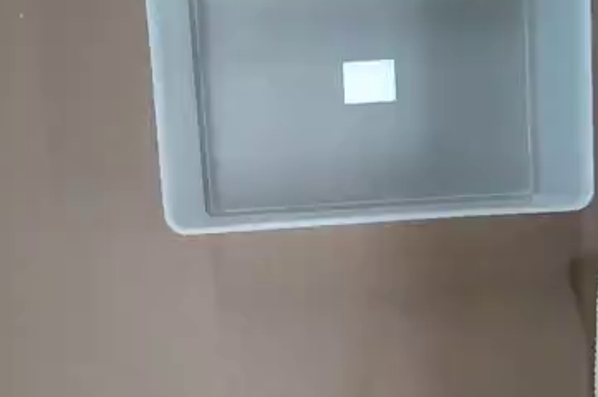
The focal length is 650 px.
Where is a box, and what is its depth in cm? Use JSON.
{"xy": [365, 62], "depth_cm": 56.3}
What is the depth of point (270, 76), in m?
0.564
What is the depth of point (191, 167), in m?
0.546
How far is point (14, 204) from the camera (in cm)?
57.7
